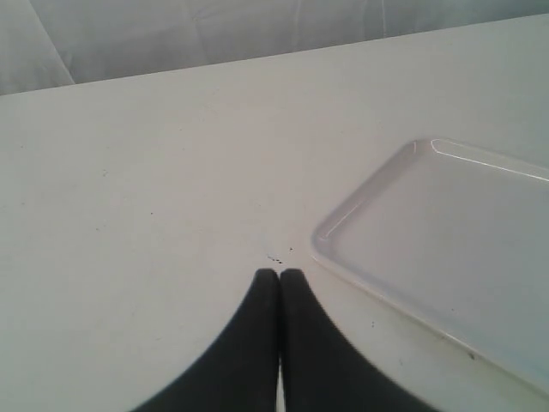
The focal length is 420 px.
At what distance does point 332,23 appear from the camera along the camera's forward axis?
2.378ft

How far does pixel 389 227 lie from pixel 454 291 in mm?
74

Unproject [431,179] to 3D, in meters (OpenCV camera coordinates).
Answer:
(0.143, -0.007, 0.384)

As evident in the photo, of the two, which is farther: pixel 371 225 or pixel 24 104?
pixel 24 104

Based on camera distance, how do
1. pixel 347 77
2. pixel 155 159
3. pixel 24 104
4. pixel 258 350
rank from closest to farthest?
pixel 258 350 < pixel 155 159 < pixel 347 77 < pixel 24 104

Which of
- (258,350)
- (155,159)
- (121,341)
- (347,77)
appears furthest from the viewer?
(347,77)

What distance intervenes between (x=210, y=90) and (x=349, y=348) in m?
0.599

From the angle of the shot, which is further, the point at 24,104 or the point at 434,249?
the point at 24,104

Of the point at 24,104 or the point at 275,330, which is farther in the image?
the point at 24,104

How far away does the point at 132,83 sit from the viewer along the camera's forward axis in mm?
722

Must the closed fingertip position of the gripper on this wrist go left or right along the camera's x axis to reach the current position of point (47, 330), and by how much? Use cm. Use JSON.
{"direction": "left", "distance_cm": 16.8}

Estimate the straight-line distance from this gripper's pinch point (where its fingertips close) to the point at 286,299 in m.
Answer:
0.024

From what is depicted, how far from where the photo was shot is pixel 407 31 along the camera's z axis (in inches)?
28.81

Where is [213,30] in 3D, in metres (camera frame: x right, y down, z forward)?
(-0.104, -0.272, 0.737)

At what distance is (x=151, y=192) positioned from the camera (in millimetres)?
441

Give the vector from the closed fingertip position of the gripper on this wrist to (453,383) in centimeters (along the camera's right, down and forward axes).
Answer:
(9.9, 7.7, 11.8)

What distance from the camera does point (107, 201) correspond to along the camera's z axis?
0.441m

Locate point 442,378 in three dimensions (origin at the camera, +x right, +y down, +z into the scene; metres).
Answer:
(0.095, 0.108, 0.241)

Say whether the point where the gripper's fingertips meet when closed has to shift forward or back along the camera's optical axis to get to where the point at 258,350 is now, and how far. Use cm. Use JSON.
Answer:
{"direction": "back", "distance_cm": 4.3}

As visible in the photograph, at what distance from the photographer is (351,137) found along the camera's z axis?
0.464m

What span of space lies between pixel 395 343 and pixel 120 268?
0.742ft

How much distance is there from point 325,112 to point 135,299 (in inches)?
12.52

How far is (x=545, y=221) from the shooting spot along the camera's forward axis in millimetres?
321

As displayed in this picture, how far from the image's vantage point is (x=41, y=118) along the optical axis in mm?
663

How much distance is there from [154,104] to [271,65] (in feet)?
0.640

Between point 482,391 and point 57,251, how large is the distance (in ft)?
1.152

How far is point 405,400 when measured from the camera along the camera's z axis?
0.061m
